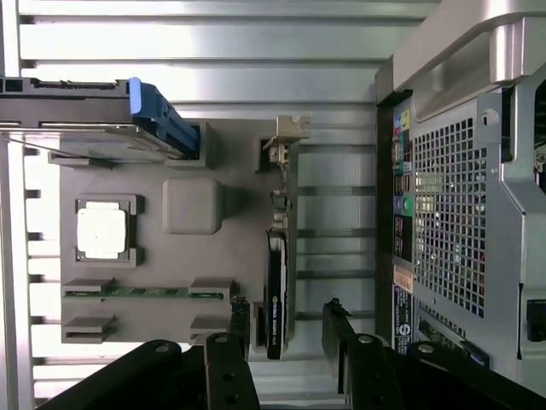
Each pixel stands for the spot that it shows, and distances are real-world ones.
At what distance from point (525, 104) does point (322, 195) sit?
0.176 metres

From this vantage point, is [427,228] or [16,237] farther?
[16,237]

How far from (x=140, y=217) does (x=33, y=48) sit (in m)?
0.187

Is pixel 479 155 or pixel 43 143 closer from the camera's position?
pixel 479 155

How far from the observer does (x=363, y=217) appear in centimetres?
31.8

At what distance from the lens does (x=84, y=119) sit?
159 millimetres

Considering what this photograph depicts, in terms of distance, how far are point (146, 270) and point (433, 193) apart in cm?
25.2

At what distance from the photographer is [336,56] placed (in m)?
0.311

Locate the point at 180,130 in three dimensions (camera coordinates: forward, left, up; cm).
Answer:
(22.1, 6.1, 5.2)

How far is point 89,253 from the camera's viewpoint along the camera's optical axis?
0.295 m

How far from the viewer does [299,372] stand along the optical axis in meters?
0.326

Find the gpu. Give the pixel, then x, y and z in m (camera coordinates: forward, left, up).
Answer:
[276, 289], at (0.237, -0.003, -0.057)

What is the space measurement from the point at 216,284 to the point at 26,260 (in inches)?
7.26

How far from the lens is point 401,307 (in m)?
0.305

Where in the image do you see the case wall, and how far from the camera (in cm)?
[461, 187], 19.7 cm

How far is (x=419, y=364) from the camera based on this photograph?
9.3 centimetres

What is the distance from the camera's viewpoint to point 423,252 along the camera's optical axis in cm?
24.6

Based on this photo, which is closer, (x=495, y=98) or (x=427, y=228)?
(x=495, y=98)

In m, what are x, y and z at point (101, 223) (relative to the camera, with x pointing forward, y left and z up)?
(0.294, 0.151, -0.013)
